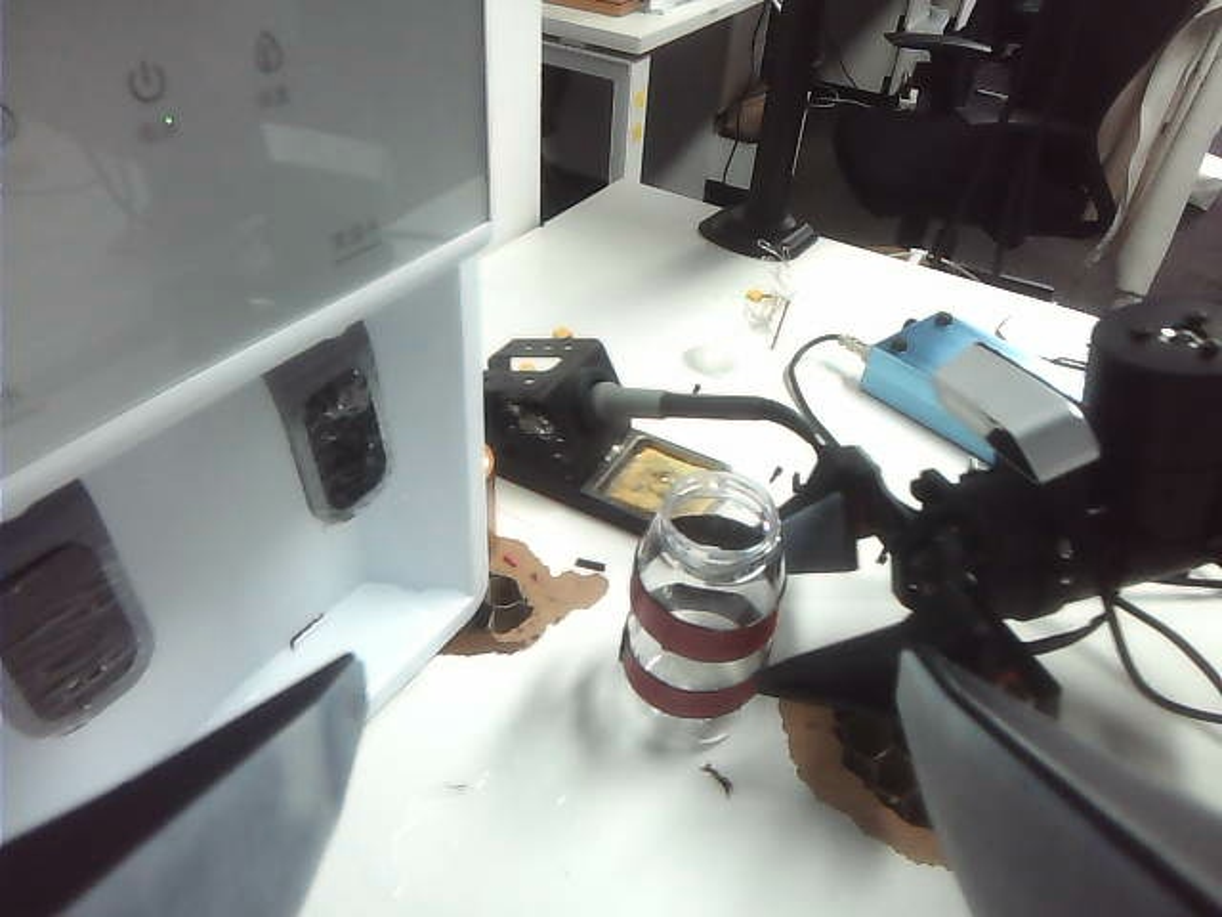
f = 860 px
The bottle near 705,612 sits 33.9 centimetres from the camera.
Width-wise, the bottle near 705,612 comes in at 6.0 centimetres.
